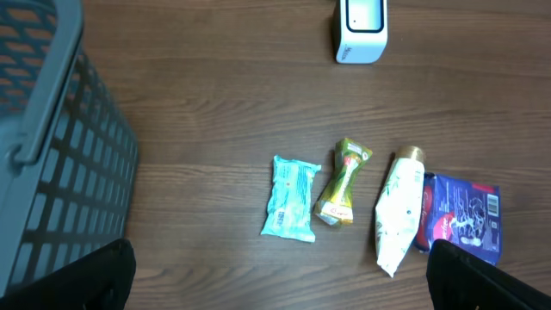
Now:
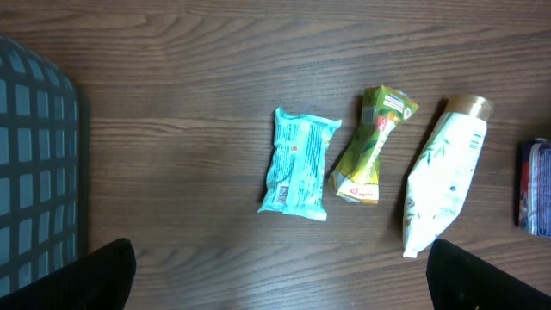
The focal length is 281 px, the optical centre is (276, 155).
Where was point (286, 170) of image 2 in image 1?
[282, 199]
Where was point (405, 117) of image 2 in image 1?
[364, 158]
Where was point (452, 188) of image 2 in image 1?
[408, 211]
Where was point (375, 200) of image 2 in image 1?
[350, 220]
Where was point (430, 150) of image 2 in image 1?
[388, 185]
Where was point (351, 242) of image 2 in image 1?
[337, 263]
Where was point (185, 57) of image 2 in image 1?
[211, 124]
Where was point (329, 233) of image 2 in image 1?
[318, 256]
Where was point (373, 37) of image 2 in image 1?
[338, 113]
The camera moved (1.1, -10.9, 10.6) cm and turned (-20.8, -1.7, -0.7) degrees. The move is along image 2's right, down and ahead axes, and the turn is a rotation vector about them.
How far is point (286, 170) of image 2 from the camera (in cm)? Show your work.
Same point in image 1: (282, 199)
Lens distortion: small
Without the rotation = (282, 199) rotated by (20.8, 1.7, 0.7) degrees = (291, 96)
Shift in y = 96 - 170 = -74 px
Pixels from centre = 96 - 155 = -59 px
Depth = (focal length * move down - pixels from centre * move ahead) / shift = (281 * (-10.9) - (-59) * 10.6) / (-74) = (-3062.9 - (-625.4)) / (-74) = -2437.5 / (-74) = 32.9 cm
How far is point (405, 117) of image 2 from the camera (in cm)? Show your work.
Same point in image 1: (364, 158)
Lens distortion: small
Without the rotation = (364, 158) rotated by (20.8, 1.7, 0.7) degrees = (380, 52)
Shift in y = 52 - 117 = -65 px
Pixels from centre = 52 - 155 = -103 px
Depth = (focal length * move down - pixels from centre * move ahead) / shift = (281 * (-10.9) - (-103) * 10.6) / (-65) = (-3062.9 - (-1091.8)) / (-65) = -1971.1 / (-65) = 30.3 cm
